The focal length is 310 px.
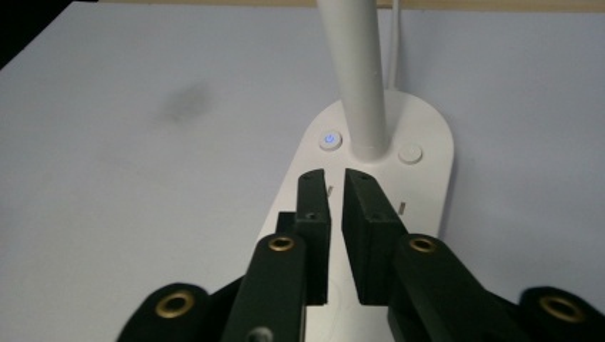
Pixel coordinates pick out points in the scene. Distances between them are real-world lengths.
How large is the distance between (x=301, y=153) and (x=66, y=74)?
412 millimetres

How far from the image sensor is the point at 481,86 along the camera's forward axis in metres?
0.234

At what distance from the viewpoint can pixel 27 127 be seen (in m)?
0.388

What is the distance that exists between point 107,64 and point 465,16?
0.426 meters

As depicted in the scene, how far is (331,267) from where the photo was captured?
6.60 inches

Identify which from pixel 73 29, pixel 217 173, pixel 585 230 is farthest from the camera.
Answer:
pixel 73 29

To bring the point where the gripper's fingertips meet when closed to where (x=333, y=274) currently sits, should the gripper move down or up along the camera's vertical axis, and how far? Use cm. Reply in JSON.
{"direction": "down", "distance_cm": 4.9}

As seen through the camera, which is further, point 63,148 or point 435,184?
point 63,148

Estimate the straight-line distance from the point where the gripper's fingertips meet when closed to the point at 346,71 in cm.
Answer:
5.7

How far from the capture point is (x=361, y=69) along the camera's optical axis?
0.135 m

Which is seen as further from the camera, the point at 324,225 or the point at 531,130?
the point at 531,130

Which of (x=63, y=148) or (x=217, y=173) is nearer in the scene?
(x=217, y=173)

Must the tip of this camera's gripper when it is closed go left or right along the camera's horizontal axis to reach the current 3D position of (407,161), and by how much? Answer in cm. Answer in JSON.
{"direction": "right", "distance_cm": 5.4}

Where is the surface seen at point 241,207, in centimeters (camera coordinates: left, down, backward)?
(4.6, 2.8, -23.9)

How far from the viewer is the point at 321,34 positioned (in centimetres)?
31.5

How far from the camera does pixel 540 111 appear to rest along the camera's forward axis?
0.211 metres

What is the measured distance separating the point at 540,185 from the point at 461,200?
0.046 meters

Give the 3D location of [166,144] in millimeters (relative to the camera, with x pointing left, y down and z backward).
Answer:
(131, -25, -299)

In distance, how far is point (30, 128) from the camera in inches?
15.11

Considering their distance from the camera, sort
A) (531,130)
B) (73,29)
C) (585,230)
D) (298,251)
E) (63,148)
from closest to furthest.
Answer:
(298,251) → (585,230) → (531,130) → (63,148) → (73,29)

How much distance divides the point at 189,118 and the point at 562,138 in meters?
0.302

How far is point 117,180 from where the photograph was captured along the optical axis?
294 millimetres

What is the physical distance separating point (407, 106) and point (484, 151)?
0.199ft

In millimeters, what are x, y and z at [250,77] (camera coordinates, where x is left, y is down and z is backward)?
(52, -94, -311)

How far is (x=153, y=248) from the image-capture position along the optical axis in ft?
0.798

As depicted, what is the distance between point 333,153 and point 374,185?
11.5cm

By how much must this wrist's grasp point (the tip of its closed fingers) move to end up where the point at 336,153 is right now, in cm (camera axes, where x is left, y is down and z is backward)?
(-1.4, -1.8, -9.2)
